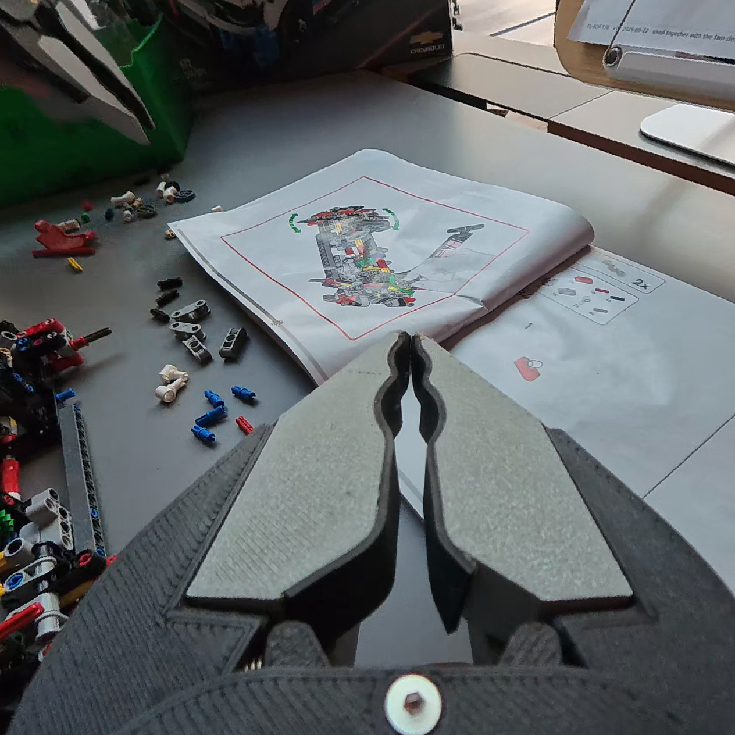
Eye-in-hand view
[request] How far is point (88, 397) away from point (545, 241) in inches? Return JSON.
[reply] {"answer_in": 11}
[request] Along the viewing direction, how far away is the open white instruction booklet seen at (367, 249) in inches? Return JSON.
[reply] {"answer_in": 13}
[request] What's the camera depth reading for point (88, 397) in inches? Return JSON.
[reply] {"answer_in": 12}
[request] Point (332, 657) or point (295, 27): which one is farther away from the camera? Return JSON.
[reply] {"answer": "point (295, 27)"}
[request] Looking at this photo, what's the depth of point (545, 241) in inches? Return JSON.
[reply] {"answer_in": 11}
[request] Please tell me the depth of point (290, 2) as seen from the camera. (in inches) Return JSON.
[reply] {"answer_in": 25}
